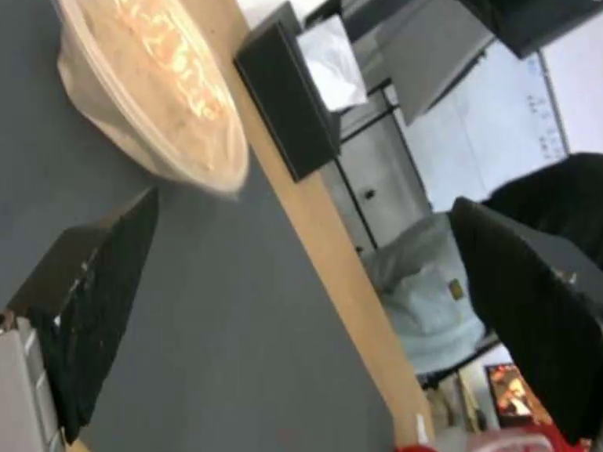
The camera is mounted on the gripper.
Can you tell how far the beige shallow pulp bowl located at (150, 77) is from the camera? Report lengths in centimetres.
33.5 centimetres

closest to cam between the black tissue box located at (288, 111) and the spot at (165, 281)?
The spot at (165, 281)

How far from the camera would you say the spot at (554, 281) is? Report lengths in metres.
0.089 metres

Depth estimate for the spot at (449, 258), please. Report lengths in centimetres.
126.8 centimetres

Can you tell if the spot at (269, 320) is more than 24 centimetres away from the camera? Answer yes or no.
Yes

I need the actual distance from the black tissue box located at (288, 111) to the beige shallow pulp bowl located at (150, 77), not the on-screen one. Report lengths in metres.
0.296 metres

